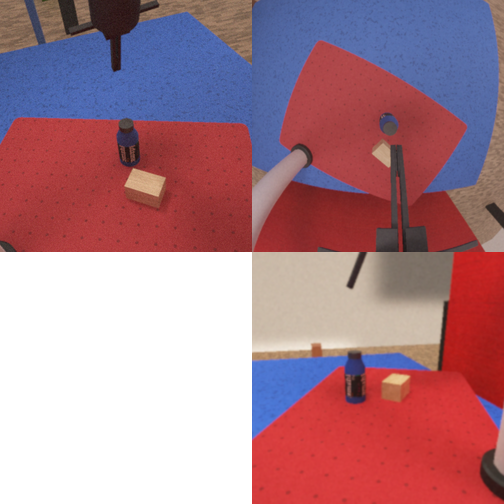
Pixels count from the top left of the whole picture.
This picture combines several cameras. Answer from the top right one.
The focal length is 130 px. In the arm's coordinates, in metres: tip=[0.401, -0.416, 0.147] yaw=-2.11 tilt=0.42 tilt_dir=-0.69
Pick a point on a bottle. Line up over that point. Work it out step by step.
Bottle: at (389, 125)
Going straight down, the gripper lands at: (388, 125)
Gap right in the image ≈ 0.002 m
Gap up in the image ≈ 0.000 m
Image right, in the arm's axes = (cos(yaw), sin(yaw)) = (cos(-2.11), sin(-2.11)) = (-0.513, -0.858)
Image up, in the arm's axes = (-sin(yaw), cos(yaw)) = (0.858, -0.513)
Move = gap right × image right + gap up × image up = 0.002 × (-0.513, -0.858) + 0.000 × (0.858, -0.513) = (-0.001, -0.002) m
Goal = tip + move = (0.401, -0.416) + (-0.001, -0.002) = (0.400, -0.418) m
Distance to move = √((-0.001)² + (-0.002)²) = 0.002 m
Lined up before moving (within 0.02 m)? 0.002 < 0.02, so yes
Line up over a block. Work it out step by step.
Block: at (382, 152)
Going straight down, the gripper lands at: (388, 125)
Gap right in the image ≈ -0.011 m
Gap up in the image ≈ -0.092 m
Image right, in the arm's axes = (cos(yaw), sin(yaw)) = (cos(-2.11), sin(-2.11)) = (-0.513, -0.858)
Image up, in the arm's axes = (-sin(yaw), cos(yaw)) = (0.858, -0.513)
Move = gap right × image right + gap up × image up = -0.011 × (-0.513, -0.858) + (-0.092) × (0.858, -0.513) = (-0.073, 0.057) m
Goal = tip + move = (0.401, -0.416) + (-0.073, 0.057) = (0.328, -0.359) m
Distance to move = √((-0.073)² + 0.057²) = 0.093 m
Lined up before moving (within 0.02 m)? 0.093 ≥ 0.02, so no
